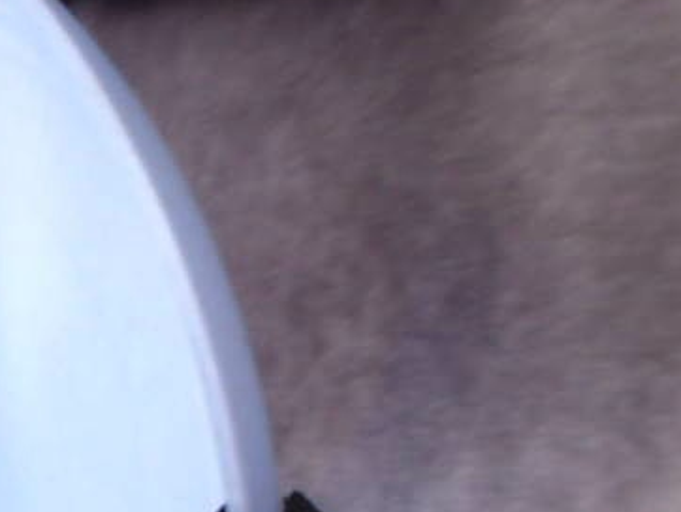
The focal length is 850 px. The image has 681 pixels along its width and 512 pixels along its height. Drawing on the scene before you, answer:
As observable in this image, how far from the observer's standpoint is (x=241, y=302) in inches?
9.13

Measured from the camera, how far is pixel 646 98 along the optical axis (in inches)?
7.14

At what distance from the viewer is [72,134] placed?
0.431ft

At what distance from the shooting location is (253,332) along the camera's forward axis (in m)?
0.229

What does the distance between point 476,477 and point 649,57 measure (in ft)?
0.311

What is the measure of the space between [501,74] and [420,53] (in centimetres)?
2.2

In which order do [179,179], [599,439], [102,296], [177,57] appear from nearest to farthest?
1. [179,179]
2. [102,296]
3. [599,439]
4. [177,57]

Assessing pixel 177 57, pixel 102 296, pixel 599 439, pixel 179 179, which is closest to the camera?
pixel 179 179

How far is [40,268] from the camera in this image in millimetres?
146

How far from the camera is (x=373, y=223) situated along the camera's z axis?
21.2cm

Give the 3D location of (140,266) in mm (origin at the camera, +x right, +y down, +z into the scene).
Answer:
(-30, 2, 128)

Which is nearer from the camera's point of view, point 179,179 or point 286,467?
point 179,179

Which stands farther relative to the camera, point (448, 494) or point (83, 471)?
point (448, 494)

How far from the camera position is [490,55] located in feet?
0.659

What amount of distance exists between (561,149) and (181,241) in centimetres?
12.1

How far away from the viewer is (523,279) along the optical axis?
190 mm

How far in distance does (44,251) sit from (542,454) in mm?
110

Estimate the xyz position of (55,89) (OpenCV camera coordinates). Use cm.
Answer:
(-4.4, -2.6, 13.1)

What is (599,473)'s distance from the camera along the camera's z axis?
176 millimetres

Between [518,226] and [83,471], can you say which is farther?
[518,226]

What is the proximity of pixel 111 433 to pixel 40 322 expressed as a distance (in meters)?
0.025

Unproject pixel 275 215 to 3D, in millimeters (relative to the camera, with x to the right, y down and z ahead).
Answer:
(-17, -11, 229)

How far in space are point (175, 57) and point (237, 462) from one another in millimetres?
188
